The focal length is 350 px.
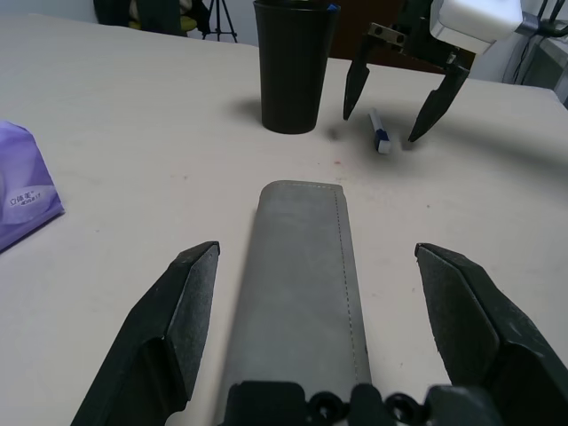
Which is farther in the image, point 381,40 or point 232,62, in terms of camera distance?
point 232,62

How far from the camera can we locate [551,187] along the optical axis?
29.9 centimetres

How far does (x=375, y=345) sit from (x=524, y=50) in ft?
6.38

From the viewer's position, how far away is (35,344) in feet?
0.52

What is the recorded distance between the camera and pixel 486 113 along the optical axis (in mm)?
450

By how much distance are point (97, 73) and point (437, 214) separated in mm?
507

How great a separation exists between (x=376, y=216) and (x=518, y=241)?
0.10 meters

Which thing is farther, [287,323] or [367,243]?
[367,243]

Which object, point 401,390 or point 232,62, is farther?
point 232,62

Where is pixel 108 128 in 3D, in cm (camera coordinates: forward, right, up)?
(35.4, -18.0, 9.0)

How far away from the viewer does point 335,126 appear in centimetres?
38.8

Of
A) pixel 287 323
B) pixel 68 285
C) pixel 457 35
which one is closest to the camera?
pixel 287 323

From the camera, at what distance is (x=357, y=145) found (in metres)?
0.35

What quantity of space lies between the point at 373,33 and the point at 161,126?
0.736ft

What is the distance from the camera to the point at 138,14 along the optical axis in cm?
142.0

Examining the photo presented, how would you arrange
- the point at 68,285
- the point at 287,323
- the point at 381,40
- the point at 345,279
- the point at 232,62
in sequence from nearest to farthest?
the point at 287,323, the point at 345,279, the point at 68,285, the point at 381,40, the point at 232,62

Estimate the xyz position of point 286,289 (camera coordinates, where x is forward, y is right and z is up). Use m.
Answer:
(0.158, 0.001, -0.034)

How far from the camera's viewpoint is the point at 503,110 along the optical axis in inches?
18.21

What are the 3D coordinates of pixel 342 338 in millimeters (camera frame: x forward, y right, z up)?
(139, 23, -49)

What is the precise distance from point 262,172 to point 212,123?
118mm

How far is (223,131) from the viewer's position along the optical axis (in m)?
0.36

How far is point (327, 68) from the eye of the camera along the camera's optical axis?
599mm

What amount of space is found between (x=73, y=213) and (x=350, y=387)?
8.44 inches
